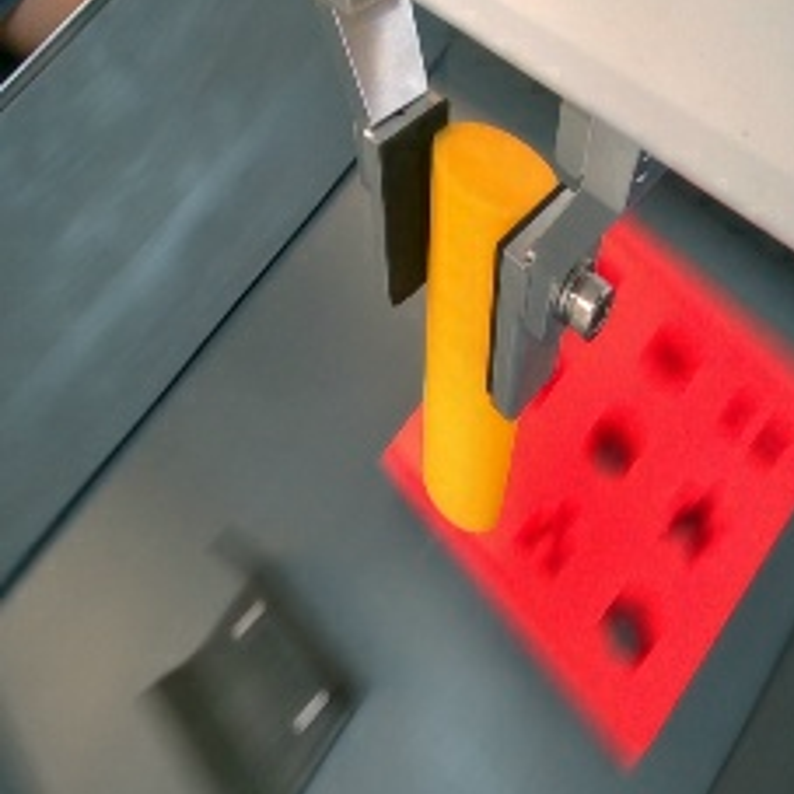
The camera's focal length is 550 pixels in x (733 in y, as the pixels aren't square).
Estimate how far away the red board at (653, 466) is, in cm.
41.0
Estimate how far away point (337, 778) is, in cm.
39.9
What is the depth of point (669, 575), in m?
0.359
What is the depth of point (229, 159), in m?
0.506
